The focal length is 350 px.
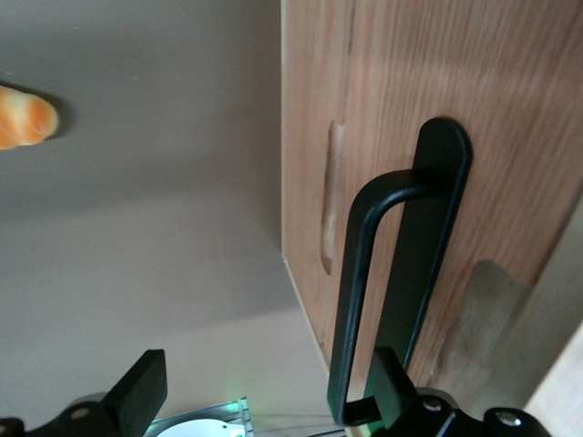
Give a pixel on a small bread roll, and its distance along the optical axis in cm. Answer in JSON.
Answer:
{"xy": [24, 117], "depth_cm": 29.3}

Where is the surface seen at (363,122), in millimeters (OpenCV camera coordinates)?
(38, -56, 195)

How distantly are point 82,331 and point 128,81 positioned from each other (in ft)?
1.09

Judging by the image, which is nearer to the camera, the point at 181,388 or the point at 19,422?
the point at 19,422

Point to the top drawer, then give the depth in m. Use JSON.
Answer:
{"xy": [409, 110], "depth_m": 0.151}

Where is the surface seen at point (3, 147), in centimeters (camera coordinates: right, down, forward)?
(-25.1, -6.5, 30.3)

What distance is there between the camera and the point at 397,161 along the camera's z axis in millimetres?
165

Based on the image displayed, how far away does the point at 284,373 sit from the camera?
2.038 ft

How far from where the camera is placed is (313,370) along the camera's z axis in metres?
0.64

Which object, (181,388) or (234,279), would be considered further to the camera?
(181,388)

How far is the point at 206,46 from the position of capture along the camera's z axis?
324 mm

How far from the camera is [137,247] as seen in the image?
16.34 inches

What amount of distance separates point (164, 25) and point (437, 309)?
1.033ft

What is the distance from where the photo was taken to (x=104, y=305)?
44.7 cm

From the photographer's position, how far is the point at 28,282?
40.5 cm

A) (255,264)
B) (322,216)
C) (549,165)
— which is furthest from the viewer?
(255,264)

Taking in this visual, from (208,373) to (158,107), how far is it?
42.2cm

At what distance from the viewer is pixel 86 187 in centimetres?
36.3

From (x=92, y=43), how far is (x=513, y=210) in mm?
343

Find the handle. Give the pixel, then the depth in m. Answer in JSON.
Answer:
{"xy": [402, 282], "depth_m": 0.167}
